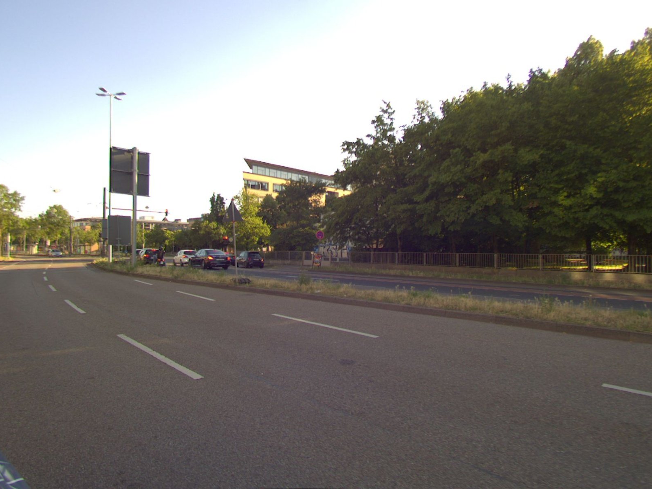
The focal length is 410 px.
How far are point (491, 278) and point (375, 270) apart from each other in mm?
7901

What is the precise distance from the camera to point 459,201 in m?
22.2

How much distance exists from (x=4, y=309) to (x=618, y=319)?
13109 millimetres

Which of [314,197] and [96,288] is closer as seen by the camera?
[96,288]

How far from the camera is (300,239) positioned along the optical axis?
3967cm

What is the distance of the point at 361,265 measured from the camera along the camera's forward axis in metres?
32.2

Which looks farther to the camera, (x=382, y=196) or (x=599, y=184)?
(x=382, y=196)

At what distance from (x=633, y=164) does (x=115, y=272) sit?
2596cm

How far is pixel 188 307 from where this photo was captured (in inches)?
391

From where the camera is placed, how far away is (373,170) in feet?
90.8

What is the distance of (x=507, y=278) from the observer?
69.8 feet

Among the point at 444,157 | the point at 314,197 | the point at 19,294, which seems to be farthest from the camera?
the point at 314,197

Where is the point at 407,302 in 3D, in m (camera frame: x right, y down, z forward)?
(1.85, 1.30, 9.43)

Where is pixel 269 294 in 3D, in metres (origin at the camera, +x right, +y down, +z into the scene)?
(-1.73, 1.46, 12.27)

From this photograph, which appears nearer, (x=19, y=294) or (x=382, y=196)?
(x=19, y=294)

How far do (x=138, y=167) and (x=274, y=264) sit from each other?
1955 cm

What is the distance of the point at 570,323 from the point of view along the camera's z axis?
23.4 feet

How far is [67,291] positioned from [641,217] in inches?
872

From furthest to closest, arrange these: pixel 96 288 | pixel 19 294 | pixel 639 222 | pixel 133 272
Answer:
1. pixel 133 272
2. pixel 639 222
3. pixel 96 288
4. pixel 19 294

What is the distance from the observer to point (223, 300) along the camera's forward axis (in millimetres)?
11196

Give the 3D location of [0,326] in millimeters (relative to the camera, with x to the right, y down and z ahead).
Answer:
(-6177, 1508, 7396)

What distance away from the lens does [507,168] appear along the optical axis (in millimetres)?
23758

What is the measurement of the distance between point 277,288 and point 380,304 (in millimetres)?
4181
